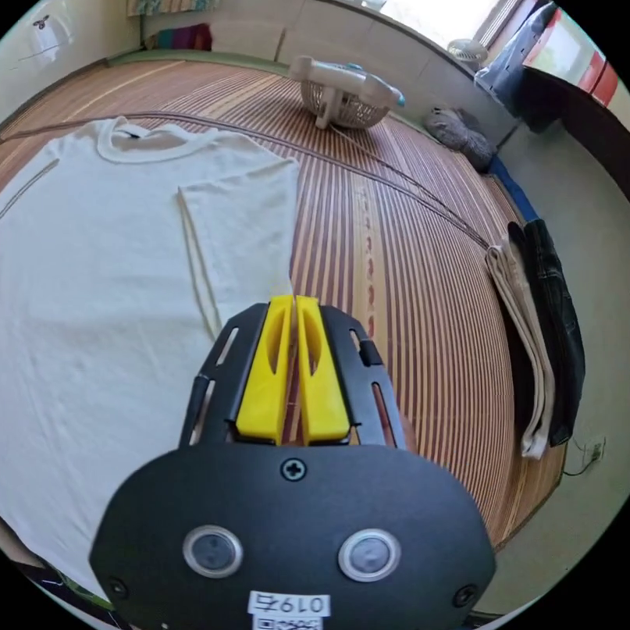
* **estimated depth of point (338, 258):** 13.9 inches
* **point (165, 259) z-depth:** 9.6 inches
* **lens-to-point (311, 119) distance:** 24.2 inches
